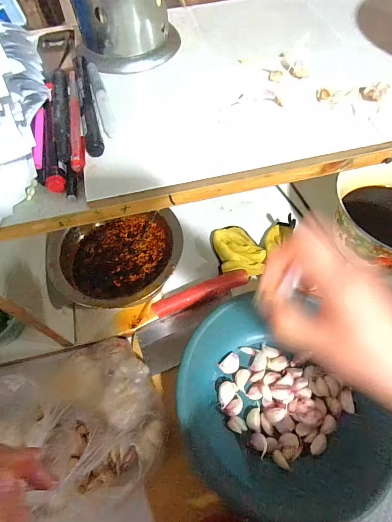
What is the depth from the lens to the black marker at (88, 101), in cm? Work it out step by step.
Edges: (79, 56), (96, 157)
Real size across the line of sight ≈ 10.0 cm
Apparent size = sqrt((96 - 79)^2 + (157 - 56)^2) = 102 px
Focal length ≈ 310 px
Depth = focal length * real size / apparent size = 310 * 10.0 / 102 = 30.4 cm
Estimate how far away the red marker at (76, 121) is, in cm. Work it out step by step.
Edges: (74, 71), (76, 173)
Real size across the line of sight ≈ 9.5 cm
Apparent size = sqrt((76 - 74)^2 + (173 - 71)^2) = 102 px
Depth = focal length * real size / apparent size = 310 * 9.5 / 102 = 28.9 cm
